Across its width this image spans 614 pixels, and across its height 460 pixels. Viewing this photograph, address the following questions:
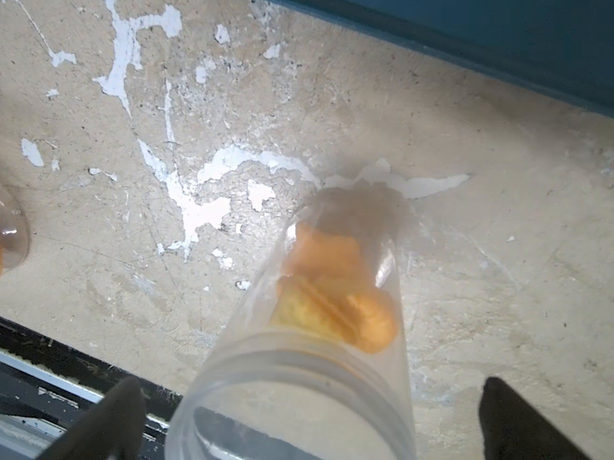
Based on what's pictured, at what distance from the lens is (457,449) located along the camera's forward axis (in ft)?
0.785

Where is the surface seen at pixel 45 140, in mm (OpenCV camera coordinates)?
(-153, -50, 212)

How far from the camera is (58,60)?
7.55 inches

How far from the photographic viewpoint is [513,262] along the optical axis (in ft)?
0.619

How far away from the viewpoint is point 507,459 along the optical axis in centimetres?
8.8

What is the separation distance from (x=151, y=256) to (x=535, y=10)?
23.0 centimetres

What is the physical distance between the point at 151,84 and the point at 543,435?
0.665 feet

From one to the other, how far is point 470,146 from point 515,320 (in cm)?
9.3

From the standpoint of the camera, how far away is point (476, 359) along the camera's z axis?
0.214 meters

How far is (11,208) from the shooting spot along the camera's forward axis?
0.767 ft

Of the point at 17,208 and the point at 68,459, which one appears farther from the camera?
the point at 17,208

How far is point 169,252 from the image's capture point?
224mm

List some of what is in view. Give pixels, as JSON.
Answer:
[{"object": "upright jar", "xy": [293, 437]}]

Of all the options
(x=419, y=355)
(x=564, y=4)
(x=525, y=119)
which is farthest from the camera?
(x=419, y=355)

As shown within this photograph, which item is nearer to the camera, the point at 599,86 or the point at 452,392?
the point at 599,86

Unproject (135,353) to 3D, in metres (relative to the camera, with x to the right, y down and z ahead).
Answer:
(-0.118, 0.078, 0.260)

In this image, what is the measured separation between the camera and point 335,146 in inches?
7.19

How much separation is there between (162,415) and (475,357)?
21.6 cm
